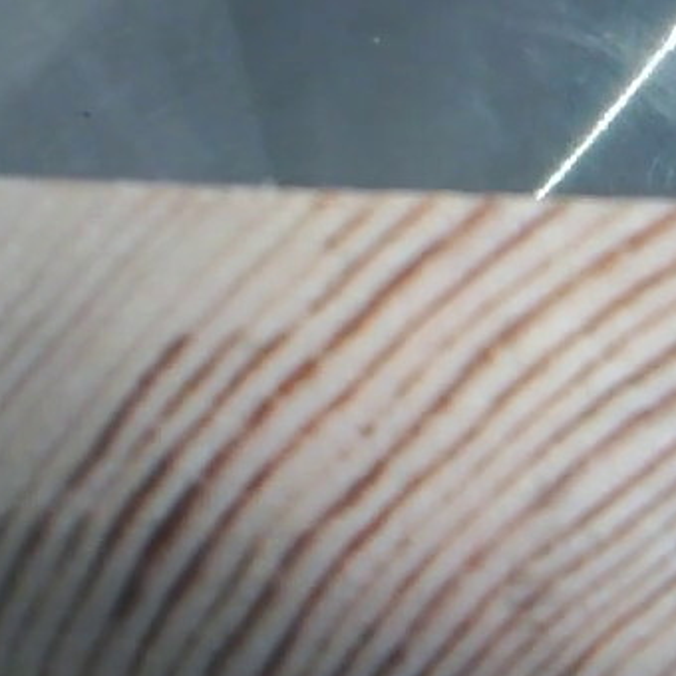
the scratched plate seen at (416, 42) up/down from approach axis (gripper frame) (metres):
up by 0.064
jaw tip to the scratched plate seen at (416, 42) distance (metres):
0.081
